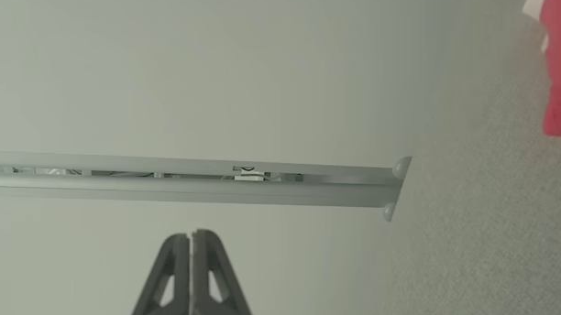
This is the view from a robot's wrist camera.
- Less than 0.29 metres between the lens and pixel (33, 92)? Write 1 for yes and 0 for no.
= 0
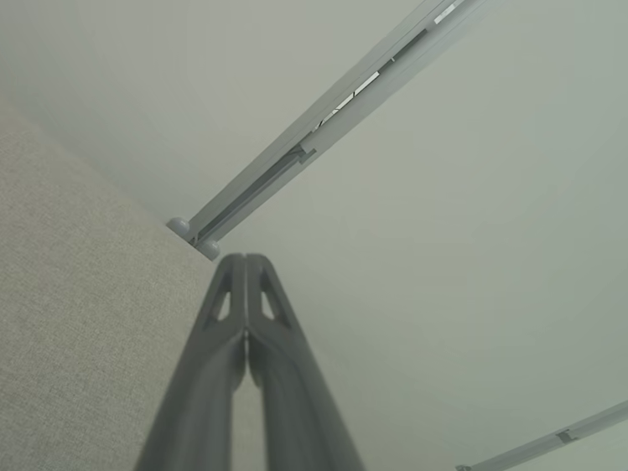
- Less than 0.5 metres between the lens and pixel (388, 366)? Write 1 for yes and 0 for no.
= 0
